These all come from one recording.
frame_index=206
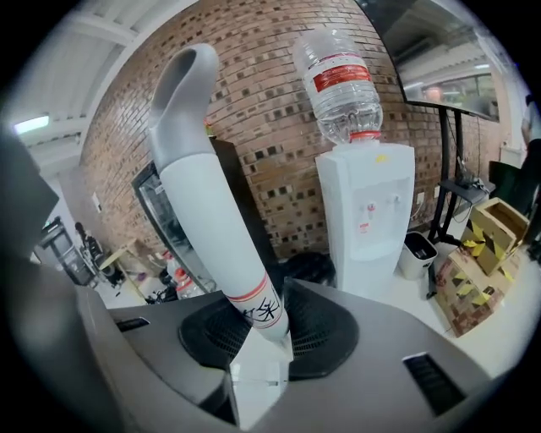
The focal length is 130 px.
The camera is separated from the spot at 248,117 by 61.7 cm.
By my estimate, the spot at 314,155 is 68.8 cm from the camera.
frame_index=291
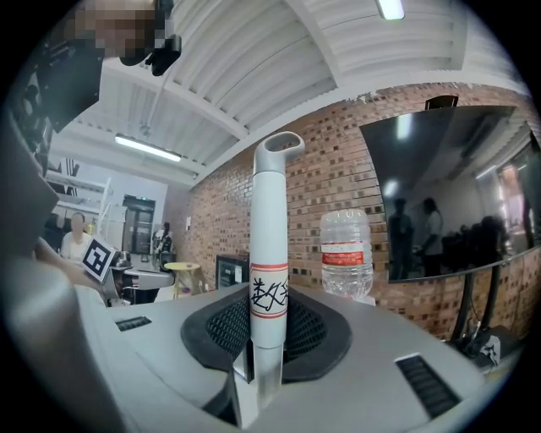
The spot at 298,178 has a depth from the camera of 114.2 cm.
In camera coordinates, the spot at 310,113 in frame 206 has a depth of 58.1 cm.
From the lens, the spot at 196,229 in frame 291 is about 239.5 cm away.
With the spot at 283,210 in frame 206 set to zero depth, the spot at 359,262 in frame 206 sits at -38.6 cm.
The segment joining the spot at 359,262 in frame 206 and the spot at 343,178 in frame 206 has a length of 38.3 cm.
